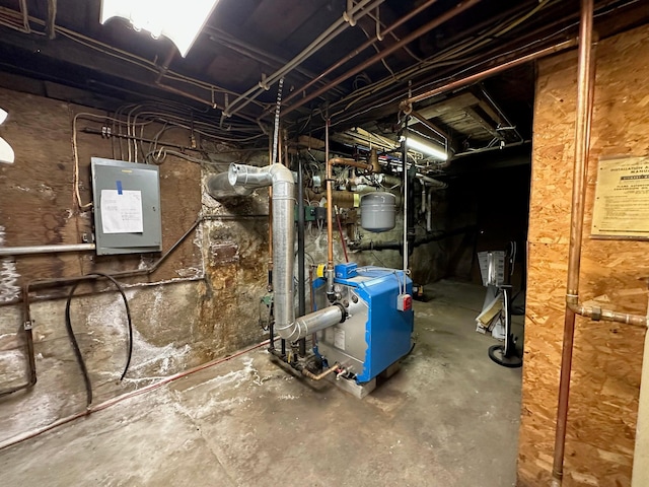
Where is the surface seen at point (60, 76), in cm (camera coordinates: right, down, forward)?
(-186, -117, 182)

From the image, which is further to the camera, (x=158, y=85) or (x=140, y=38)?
(x=158, y=85)

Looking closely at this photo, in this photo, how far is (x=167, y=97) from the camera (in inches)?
86.6

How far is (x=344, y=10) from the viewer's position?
1.34 metres

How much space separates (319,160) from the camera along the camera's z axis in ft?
11.5

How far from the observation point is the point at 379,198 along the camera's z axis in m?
3.06

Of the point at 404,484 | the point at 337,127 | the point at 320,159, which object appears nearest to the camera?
the point at 404,484

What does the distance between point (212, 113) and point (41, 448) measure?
9.19ft

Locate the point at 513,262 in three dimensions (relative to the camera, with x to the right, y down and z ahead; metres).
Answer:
(2.32, 0.23, 3.16)

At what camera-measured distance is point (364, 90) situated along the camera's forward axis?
1.90 meters

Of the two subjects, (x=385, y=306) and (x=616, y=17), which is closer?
(x=616, y=17)

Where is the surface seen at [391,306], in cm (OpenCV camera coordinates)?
(58, 55, 223)

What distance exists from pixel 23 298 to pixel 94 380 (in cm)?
80

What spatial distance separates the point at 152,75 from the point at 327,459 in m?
2.83

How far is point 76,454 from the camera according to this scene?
163 centimetres

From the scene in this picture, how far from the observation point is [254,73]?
1.83m

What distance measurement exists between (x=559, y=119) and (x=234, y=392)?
282 cm

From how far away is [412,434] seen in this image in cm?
177

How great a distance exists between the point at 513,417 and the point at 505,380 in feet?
1.66

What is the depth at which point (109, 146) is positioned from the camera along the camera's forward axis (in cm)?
204

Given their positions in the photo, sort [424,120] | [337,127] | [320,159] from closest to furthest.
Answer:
[424,120]
[337,127]
[320,159]

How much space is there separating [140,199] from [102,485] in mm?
1823

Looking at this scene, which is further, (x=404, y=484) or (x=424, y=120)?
(x=424, y=120)
